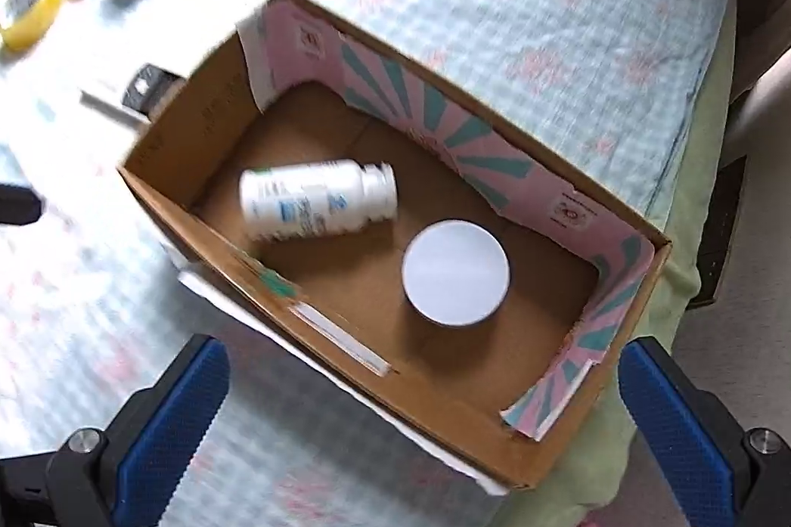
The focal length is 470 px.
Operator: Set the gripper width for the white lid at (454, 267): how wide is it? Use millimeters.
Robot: 69 mm
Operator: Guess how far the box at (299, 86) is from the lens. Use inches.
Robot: 14.7 in
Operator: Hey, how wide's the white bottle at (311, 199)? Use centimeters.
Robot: 4.9 cm
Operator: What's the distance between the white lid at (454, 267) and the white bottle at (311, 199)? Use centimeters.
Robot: 10.4 cm
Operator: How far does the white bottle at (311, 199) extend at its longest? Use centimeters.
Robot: 10.6 cm
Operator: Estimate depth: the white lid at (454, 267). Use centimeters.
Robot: 30.1 cm
